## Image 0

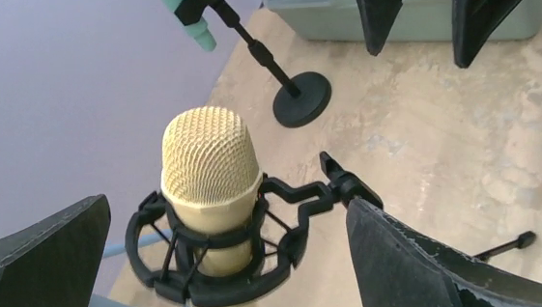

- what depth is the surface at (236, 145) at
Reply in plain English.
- Maybe 190 mm.
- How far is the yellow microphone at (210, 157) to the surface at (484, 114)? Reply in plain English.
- Around 450 mm, point to point.
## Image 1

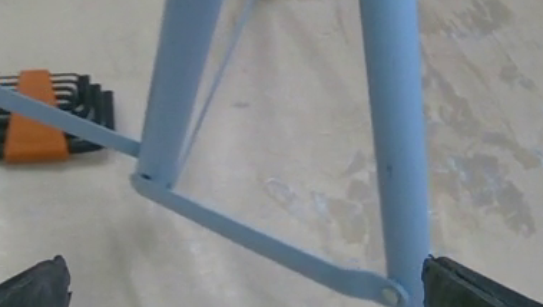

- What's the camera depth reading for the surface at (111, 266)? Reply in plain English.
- About 306 mm.
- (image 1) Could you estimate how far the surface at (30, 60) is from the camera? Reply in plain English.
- About 357 mm.
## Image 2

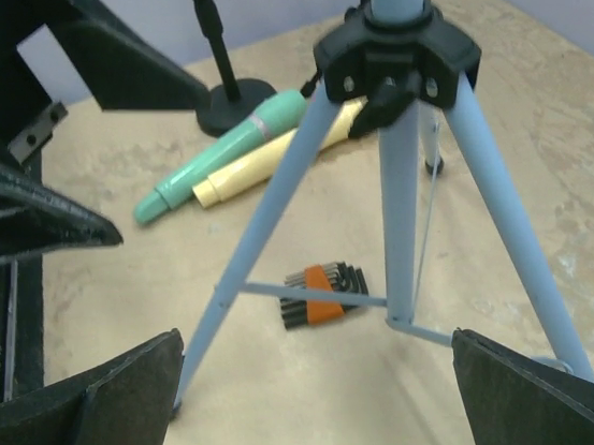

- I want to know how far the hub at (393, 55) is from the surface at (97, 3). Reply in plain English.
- 160 mm or so.
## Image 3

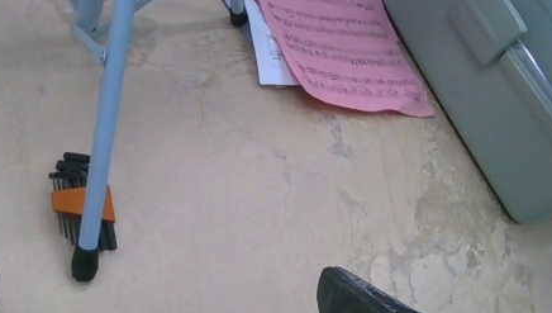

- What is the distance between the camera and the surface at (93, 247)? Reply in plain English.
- Around 360 mm.
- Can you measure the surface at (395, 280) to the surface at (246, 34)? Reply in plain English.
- Roughly 301 mm.
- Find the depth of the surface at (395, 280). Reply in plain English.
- I'd estimate 518 mm.
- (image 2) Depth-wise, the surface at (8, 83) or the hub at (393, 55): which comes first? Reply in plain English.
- That would be the hub at (393, 55).
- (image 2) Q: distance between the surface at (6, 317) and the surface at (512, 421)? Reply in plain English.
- About 495 mm, straight-line.
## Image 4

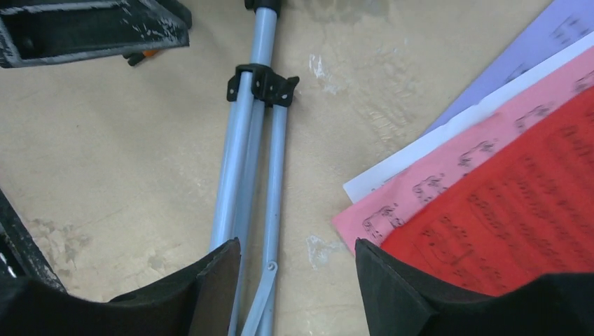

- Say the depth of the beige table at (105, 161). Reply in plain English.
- It's roughly 322 mm from the lens.
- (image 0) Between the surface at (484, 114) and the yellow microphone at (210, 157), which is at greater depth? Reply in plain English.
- Probably the surface at (484, 114).
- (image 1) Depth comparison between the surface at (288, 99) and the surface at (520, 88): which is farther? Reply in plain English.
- The farther one is the surface at (520, 88).
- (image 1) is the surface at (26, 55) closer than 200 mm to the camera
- no
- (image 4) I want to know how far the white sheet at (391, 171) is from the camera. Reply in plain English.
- I'd say 272 mm.
